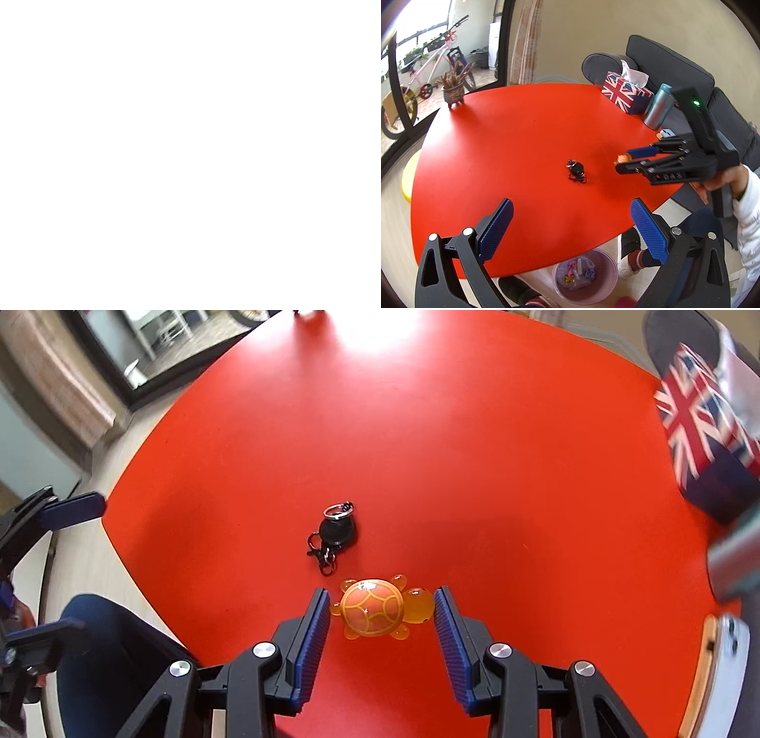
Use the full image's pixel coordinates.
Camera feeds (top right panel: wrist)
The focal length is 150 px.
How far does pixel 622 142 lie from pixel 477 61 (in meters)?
2.716

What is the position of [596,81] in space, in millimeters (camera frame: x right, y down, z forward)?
(128, -418, 677)

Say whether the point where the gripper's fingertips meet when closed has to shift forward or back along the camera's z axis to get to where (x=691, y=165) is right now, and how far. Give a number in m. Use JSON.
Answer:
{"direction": "back", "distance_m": 0.023}

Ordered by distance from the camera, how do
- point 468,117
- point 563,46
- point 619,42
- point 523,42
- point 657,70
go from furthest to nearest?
point 563,46
point 619,42
point 523,42
point 657,70
point 468,117

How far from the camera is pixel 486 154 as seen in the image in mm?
243

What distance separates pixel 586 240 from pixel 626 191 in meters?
0.122

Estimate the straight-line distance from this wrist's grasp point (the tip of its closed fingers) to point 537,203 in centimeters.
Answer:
9.8

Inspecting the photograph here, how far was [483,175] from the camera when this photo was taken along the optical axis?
214 mm

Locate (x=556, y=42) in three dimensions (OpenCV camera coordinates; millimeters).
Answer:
(-187, -1388, 1292)

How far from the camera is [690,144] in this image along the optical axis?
144 millimetres

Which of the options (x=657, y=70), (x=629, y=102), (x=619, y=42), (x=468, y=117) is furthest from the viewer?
(x=619, y=42)

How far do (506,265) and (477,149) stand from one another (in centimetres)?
21.5

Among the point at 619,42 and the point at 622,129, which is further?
the point at 619,42

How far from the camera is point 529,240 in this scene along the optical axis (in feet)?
0.556

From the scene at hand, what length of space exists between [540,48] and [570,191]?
5.464 feet

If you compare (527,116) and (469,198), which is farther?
(527,116)

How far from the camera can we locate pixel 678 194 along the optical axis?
0.791 metres

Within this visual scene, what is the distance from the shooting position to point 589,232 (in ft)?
0.637

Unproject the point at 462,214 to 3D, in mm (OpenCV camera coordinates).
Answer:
(-167, 82, 162)

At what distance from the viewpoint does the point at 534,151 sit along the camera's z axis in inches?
10.71

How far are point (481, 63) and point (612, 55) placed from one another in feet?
7.557

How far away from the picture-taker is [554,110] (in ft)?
1.244

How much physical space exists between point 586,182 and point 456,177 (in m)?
0.236

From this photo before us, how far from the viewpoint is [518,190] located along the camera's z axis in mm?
215

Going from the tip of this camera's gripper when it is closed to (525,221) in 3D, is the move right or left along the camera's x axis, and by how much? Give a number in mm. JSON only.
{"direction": "left", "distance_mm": 66}

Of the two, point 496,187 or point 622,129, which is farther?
point 622,129

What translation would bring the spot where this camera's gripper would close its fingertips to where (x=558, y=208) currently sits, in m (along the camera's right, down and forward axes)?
(-0.020, 0.037, 0.080)
